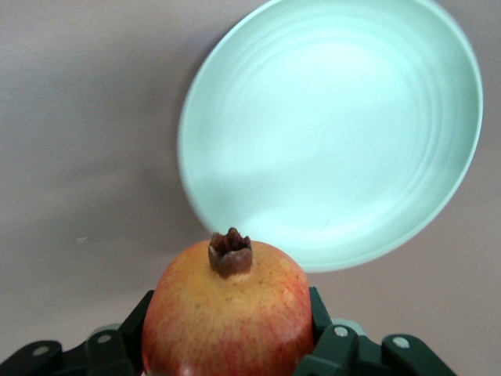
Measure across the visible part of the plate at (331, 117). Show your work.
Physical size ≈ 22.2 cm
Edge pixels: (178, 136), (478, 136)
Size in the image = 478 - 178 = 300 px
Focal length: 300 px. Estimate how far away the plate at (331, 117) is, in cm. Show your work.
Depth = focal length × physical size / size in the image = 300 × 22.2 / 300 = 22.2 cm
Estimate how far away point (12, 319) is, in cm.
32.5
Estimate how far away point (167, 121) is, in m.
0.232
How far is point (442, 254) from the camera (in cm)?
30.6
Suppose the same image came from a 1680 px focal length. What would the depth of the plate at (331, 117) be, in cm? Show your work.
Depth = focal length × physical size / size in the image = 1680 × 22.2 / 300 = 124.3 cm
